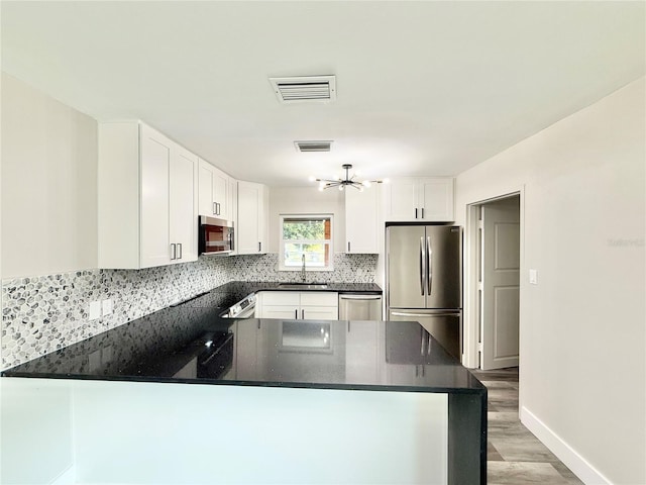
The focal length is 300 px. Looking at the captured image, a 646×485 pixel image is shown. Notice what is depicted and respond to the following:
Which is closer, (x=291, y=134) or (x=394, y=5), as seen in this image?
(x=394, y=5)

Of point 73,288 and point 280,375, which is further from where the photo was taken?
point 73,288

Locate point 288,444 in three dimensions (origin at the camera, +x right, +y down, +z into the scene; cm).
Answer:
(-19, 107, 160)

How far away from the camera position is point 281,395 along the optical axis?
5.29ft

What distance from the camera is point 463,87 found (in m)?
1.60

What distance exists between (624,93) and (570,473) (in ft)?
7.74

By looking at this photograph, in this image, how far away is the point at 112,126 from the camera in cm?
201

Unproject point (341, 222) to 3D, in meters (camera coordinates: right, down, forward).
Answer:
(0.28, -0.30, 4.55)

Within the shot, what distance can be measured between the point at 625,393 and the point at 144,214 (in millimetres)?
3046

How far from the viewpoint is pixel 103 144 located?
79.1 inches

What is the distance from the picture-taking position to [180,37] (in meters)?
1.21

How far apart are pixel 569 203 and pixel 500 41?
135cm

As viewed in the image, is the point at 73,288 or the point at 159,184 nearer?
the point at 73,288

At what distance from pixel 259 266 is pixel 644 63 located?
426cm

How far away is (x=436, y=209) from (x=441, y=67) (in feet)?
8.88

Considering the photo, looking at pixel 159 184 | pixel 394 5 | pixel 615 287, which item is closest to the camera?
pixel 394 5

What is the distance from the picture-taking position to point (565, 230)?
6.74 feet

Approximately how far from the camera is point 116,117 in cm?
195

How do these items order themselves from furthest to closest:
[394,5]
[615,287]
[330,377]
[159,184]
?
[159,184] → [615,287] → [330,377] → [394,5]

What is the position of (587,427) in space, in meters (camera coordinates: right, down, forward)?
(1.66, 1.16, 1.88)

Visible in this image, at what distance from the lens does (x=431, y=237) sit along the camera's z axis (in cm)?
371

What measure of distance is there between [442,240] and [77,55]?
11.8 feet

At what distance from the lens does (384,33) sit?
1188mm
